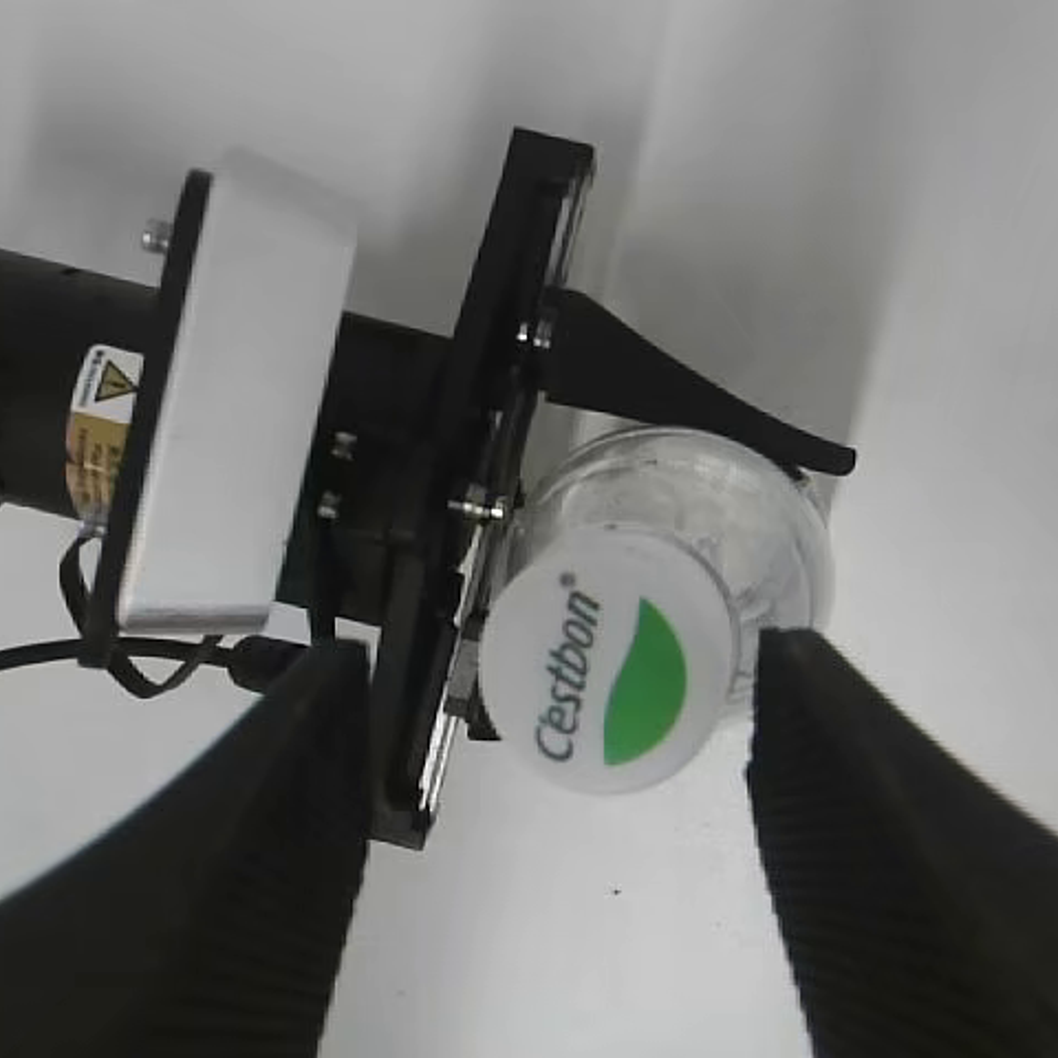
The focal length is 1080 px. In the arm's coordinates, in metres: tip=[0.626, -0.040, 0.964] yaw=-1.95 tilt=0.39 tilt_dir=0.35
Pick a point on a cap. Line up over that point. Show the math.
Cap: at (607, 671)
Going straight down, the gripper lands at: (577, 696)
Gap right in the image ≈ 0.003 m
Gap up in the image ≈ 0.003 m
Image right, in the arm's axes = (cos(yaw), sin(yaw)) = (cos(-1.95), sin(-1.95)) = (-0.370, -0.929)
Image up, in the arm's axes = (-sin(yaw), cos(yaw)) = (0.929, -0.370)
Move = gap right · image right + gap up · image up = 0.003 · (-0.370, -0.929) + 0.003 · (0.929, -0.370) = (0.002, -0.004) m
New position = tip + move = (0.626, -0.040) + (0.002, -0.004) = (0.628, -0.044) m
Length of the move = √(0.002² + (-0.004)²) = 0.004 m
Lined up before the move (within 0.02 m)? 0.004 < 0.02, so yes
